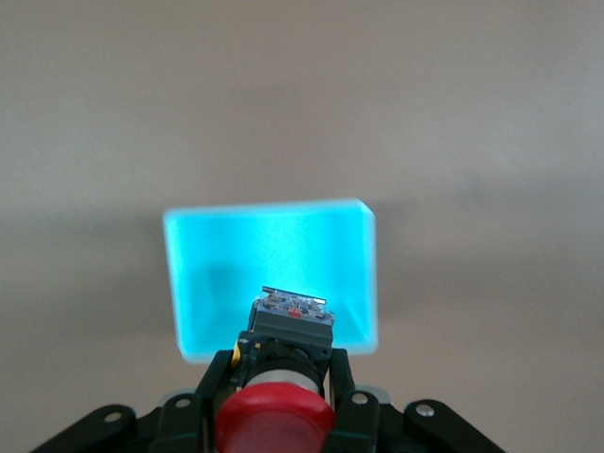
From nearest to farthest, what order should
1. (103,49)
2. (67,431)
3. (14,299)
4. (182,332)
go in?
(67,431), (182,332), (103,49), (14,299)

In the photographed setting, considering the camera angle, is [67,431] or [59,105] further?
[59,105]

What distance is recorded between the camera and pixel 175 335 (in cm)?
33.8

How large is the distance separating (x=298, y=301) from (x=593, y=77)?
13.24 inches

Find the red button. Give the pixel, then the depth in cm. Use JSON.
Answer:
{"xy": [275, 424], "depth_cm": 10.3}

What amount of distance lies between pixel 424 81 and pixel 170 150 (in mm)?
226

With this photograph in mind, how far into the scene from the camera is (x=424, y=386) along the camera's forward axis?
0.349 m

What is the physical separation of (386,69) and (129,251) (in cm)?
27.4

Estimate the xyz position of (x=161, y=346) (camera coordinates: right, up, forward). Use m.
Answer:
(-0.130, -0.111, 0.339)

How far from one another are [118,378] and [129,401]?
0.025m

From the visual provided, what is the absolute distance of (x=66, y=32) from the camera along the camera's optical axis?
304 millimetres

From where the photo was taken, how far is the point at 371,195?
0.326 metres

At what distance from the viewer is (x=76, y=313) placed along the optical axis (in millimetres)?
334

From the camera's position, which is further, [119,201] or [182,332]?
[119,201]

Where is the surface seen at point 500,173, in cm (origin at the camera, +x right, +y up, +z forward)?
(17.8, 4.7, 32.6)

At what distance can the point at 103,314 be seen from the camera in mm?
334

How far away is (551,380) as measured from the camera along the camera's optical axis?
1.151ft

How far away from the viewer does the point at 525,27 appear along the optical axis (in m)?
0.310
